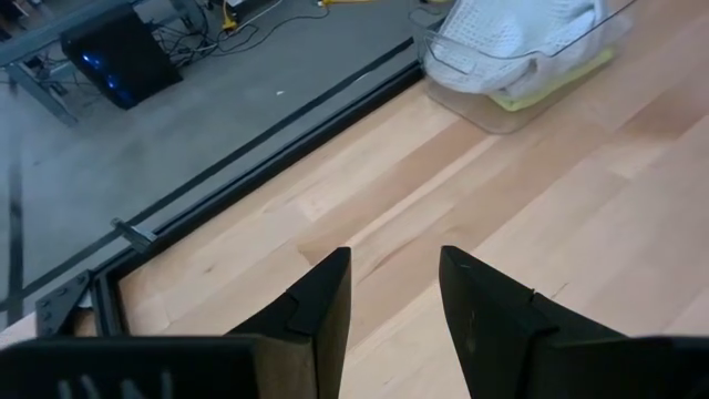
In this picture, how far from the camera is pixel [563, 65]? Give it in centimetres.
roughly 38.8 centimetres
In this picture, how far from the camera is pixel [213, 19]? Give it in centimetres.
roughly 294.6 centimetres
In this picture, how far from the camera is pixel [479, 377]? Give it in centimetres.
roughly 7.8 centimetres
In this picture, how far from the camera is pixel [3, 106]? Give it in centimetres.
roughly 290.4 centimetres
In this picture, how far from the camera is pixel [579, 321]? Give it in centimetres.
roughly 6.2 centimetres
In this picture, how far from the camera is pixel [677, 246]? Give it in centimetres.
roughly 29.8 centimetres
